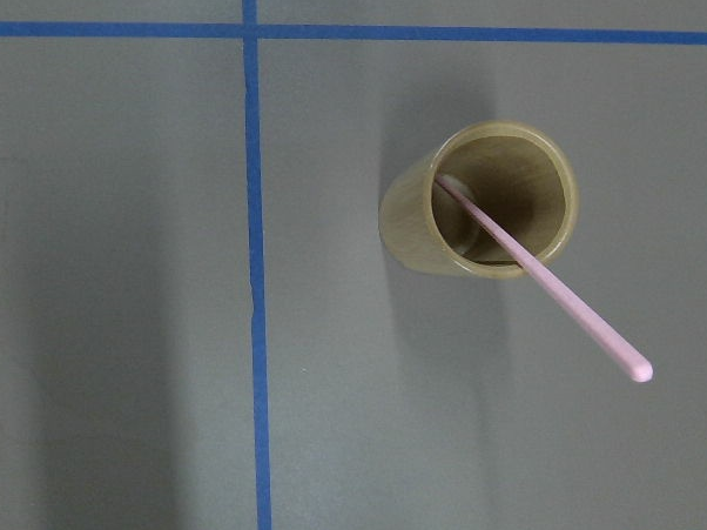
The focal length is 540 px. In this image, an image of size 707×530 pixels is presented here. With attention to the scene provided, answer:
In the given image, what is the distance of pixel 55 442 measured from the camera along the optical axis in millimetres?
375

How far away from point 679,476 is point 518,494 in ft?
0.437

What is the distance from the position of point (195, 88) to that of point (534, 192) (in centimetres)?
24.1

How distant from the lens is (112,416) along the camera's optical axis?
379 millimetres

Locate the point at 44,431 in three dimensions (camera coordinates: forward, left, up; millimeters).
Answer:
(374, 214, -115)

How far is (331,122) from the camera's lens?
0.394m

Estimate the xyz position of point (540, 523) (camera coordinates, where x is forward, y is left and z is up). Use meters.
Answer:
(0.418, -0.143, -0.198)

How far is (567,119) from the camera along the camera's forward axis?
41.5cm

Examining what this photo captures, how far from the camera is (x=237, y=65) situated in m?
0.385

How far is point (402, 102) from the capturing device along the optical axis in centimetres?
39.9

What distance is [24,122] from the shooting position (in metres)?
0.368

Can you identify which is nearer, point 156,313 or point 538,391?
point 156,313

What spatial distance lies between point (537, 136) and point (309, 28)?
19.8cm

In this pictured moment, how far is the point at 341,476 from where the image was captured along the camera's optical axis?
1.310 feet

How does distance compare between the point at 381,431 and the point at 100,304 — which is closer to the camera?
the point at 100,304

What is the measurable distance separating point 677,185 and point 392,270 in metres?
0.236

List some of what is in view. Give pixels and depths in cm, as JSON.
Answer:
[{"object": "smooth tan cylindrical cup", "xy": [412, 220], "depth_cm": 29.9}]
